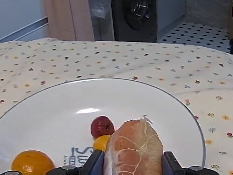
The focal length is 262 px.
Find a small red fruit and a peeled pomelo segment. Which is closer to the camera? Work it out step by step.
Small red fruit: pixel (102, 125), depth ~ 25.6 cm
Peeled pomelo segment: pixel (134, 171), depth ~ 11.9 cm
Comparison: 11.9 < 25.6
Answer: peeled pomelo segment
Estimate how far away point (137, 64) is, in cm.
41.7
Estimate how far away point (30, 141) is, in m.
0.259
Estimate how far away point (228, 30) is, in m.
2.449
